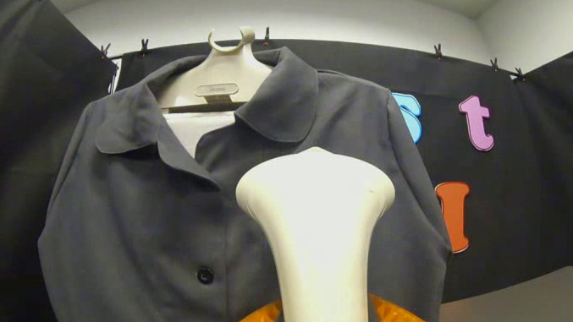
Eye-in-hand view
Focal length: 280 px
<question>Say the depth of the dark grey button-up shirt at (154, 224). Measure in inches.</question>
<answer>9.2 in</answer>
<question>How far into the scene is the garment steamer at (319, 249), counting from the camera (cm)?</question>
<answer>11.6 cm</answer>
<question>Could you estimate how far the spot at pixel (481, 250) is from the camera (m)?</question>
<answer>0.864 m</answer>
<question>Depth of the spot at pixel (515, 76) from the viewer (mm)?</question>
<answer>1229 mm</answer>
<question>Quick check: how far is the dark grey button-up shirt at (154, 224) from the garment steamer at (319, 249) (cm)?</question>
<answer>18.4 cm</answer>
